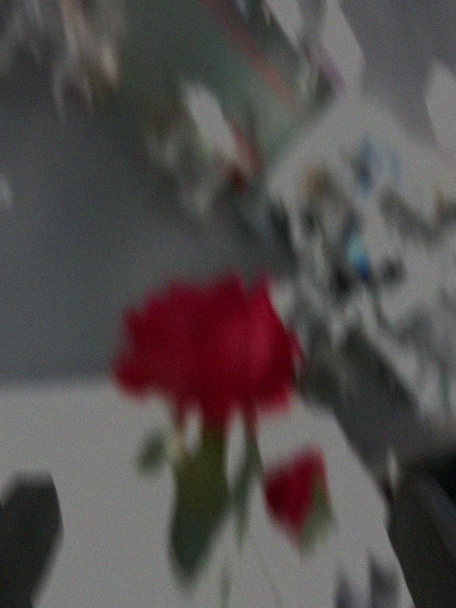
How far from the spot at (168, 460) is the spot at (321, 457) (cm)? 27.7 cm
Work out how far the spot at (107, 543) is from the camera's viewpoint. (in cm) 44.1 cm
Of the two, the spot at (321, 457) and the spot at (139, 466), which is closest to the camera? the spot at (139, 466)
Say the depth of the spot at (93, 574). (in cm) 41.0 cm
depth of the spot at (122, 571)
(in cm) 43.1 cm
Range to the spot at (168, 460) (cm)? 58.5 cm
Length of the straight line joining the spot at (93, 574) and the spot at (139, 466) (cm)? 14.8 cm
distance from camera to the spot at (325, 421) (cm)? 78.8 cm
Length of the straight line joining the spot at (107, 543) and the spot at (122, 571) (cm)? 3.4 cm
